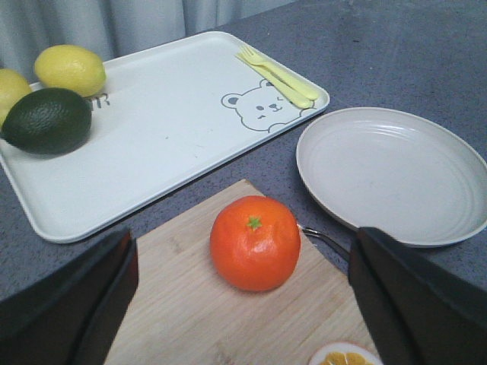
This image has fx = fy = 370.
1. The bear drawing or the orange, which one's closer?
The nearer to the camera, of the orange and the bear drawing, is the orange.
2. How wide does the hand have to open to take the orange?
The real-world width of the orange is close to 68 millimetres.
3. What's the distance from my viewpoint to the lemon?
Relative to the camera, the lemon sits at a depth of 443 millimetres.
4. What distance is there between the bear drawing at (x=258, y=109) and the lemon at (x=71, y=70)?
The vector from the bear drawing to the lemon has a length of 230 millimetres.
